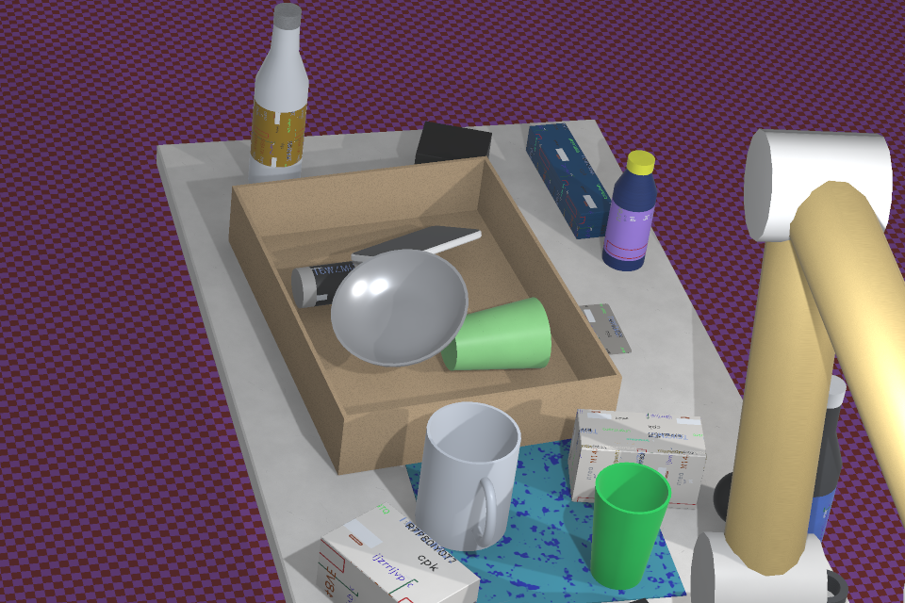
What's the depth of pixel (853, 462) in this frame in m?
3.64 meters
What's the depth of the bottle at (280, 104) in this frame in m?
2.87 meters
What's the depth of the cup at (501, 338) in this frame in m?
2.69 meters
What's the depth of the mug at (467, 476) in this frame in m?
2.46 meters
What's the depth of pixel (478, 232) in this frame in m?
2.85 meters
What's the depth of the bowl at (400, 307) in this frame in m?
2.71 meters
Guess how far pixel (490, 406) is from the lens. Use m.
2.51 meters
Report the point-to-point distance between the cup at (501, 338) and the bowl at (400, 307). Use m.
0.11 meters
